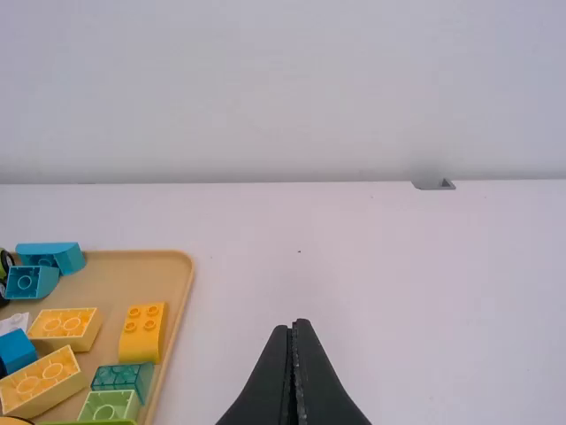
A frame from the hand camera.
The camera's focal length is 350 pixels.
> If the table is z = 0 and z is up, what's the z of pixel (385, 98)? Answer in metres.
about 0.124 m
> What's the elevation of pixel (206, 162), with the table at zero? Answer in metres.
about 0.020 m
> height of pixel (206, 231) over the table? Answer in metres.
about 0.000 m
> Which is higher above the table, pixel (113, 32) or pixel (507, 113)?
pixel (113, 32)
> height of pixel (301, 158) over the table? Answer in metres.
about 0.026 m
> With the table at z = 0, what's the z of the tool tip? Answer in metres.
about 0.184 m
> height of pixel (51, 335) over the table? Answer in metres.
about 0.022 m
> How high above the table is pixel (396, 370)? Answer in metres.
about 0.000 m
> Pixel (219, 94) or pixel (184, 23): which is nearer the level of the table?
pixel (219, 94)
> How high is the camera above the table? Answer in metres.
about 0.265 m
